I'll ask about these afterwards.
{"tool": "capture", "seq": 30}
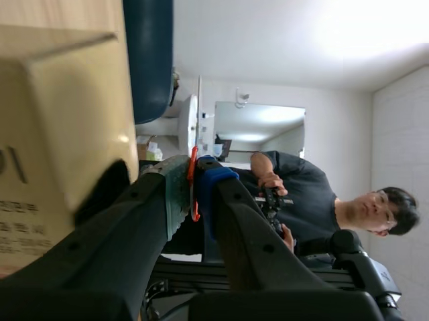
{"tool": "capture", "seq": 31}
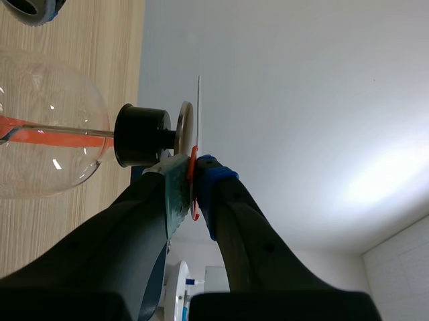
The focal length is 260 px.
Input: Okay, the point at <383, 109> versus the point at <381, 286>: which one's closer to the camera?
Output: the point at <383, 109>
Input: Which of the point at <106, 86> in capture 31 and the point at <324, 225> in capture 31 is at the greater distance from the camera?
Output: the point at <324, 225> in capture 31
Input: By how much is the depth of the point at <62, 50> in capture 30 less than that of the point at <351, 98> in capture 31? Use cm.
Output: 111.8 cm
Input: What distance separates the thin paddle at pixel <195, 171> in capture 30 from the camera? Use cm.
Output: 11.6 cm
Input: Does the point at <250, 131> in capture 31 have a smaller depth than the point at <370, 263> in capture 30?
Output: no
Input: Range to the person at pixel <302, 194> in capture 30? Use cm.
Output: 109.7 cm
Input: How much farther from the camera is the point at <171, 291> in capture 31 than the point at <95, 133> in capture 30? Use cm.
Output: 208.8 cm
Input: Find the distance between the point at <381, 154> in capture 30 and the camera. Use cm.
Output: 256.8 cm
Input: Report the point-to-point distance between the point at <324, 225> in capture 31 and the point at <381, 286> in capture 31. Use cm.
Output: 86.5 cm
